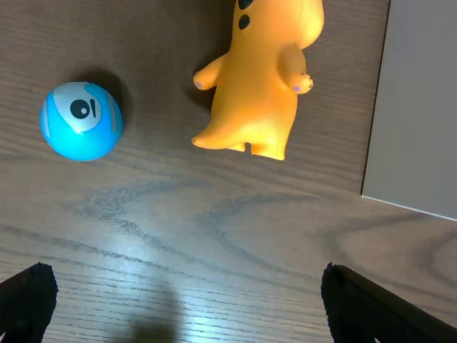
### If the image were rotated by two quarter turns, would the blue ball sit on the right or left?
right

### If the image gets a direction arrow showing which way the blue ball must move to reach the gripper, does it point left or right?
right

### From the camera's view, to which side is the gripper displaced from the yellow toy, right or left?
left

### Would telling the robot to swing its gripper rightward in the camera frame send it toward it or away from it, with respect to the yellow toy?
toward it

